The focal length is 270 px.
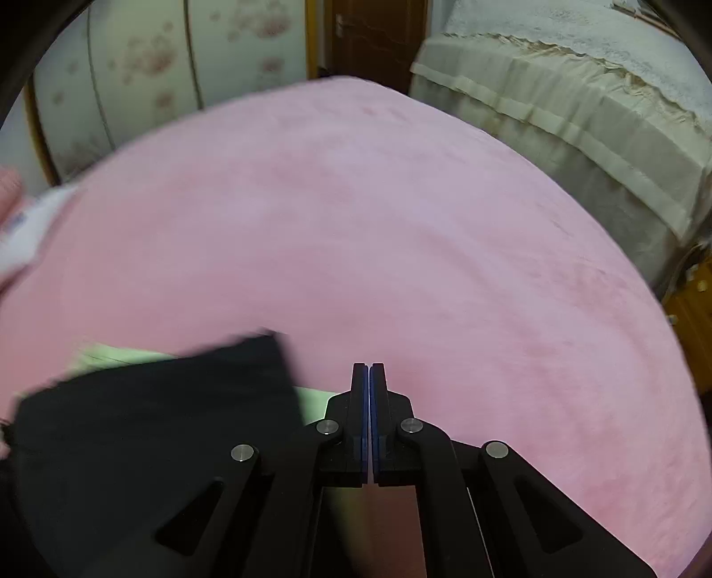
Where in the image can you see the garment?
(156, 423)

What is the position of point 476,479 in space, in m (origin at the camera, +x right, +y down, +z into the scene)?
(0.035, 0.053, 0.062)

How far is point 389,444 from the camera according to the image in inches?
2.95

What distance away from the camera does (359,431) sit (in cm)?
8.0

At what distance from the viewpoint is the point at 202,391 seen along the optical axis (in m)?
0.149

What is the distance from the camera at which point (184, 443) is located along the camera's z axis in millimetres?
126

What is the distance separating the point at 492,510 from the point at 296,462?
0.055 metres

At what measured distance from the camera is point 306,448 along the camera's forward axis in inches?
2.73

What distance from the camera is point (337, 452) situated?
2.84 inches

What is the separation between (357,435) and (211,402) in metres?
0.116

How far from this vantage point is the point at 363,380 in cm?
10.9

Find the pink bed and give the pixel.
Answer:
(401, 222)

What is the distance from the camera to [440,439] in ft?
0.233

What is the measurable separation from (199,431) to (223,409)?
0.074 feet

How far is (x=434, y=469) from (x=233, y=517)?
52 mm

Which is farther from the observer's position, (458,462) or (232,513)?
(458,462)

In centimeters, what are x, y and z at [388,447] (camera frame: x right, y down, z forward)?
(0.9, 4.4, 7.3)
